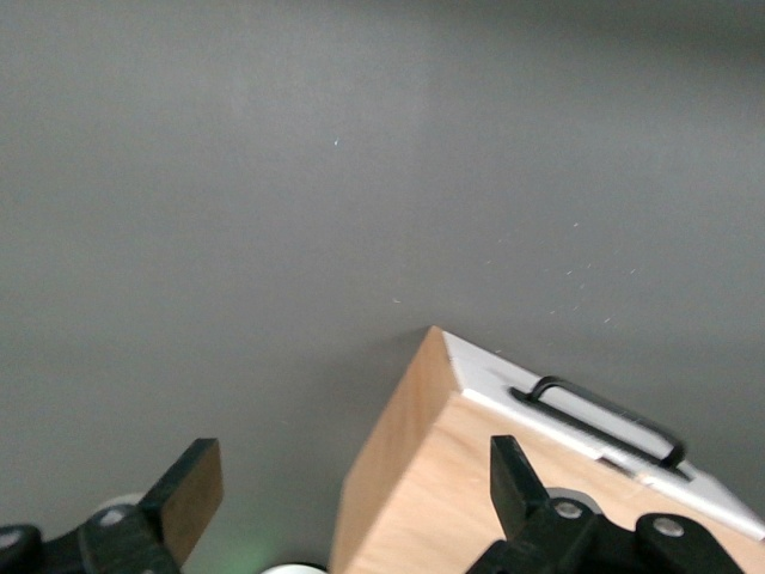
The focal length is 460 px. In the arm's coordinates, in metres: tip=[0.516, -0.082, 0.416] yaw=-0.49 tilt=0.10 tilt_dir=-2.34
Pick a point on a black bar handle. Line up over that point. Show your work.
Black bar handle: at (545, 383)
Going straight down, the gripper lands at: (387, 279)
Offset right in the image: about 0.153 m
Offset up in the image: about -0.077 m
Image right, in the arm's axes = (cos(yaw), sin(yaw)) = (cos(-0.49), sin(-0.49)) = (0.882, -0.471)
Image up, in the arm's axes = (-sin(yaw), cos(yaw)) = (0.471, 0.882)
Move = offset right * image right + offset up * image up = 0.153 * (0.882, -0.471) + (-0.077) * (0.471, 0.882) = (0.099, -0.140) m
Goal = tip + move = (0.516, -0.082) + (0.099, -0.140) = (0.615, -0.222) m
Distance to move = sqrt(0.099^2 + (-0.140)^2) = 0.171 m
Lined up already (within 0.02 m)? 0.171 >= 0.02, so no
